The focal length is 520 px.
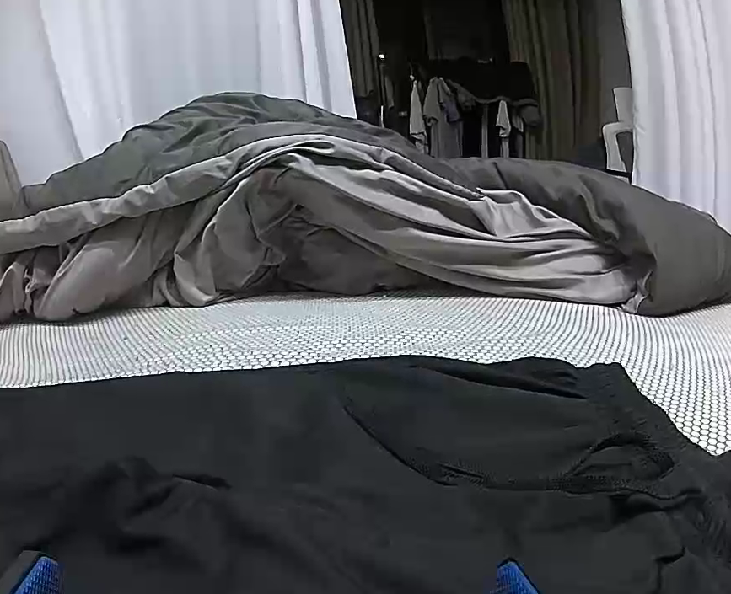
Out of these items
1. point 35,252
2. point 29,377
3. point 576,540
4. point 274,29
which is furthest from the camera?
point 274,29

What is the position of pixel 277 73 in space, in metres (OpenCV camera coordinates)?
(-0.254, -0.754, 1.575)

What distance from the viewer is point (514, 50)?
306.0 centimetres

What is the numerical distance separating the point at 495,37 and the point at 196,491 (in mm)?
3587

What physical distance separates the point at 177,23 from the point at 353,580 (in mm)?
1927

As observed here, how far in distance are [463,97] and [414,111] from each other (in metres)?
0.372

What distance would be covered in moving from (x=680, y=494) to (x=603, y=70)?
3.474 metres

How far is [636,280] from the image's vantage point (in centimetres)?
67.3

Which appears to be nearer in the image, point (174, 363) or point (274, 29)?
point (174, 363)

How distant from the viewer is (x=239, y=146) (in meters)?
0.677

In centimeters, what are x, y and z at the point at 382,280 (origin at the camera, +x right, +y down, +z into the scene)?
(2.5, -2.4, 76.8)

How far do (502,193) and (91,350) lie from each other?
0.665 meters

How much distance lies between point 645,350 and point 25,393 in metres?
0.657

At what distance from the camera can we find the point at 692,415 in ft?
1.167

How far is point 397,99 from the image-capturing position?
299.8 centimetres

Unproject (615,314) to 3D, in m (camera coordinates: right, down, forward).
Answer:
(0.350, 0.008, 0.658)

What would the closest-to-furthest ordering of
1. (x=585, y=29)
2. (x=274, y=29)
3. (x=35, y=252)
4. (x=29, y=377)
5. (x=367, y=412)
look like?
1. (x=367, y=412)
2. (x=29, y=377)
3. (x=35, y=252)
4. (x=274, y=29)
5. (x=585, y=29)

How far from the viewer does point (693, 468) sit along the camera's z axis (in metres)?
0.230

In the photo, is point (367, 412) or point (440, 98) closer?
point (367, 412)

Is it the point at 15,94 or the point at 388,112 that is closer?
the point at 15,94

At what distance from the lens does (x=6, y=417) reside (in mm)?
361

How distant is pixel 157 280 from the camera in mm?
732

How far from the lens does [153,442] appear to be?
0.328 metres
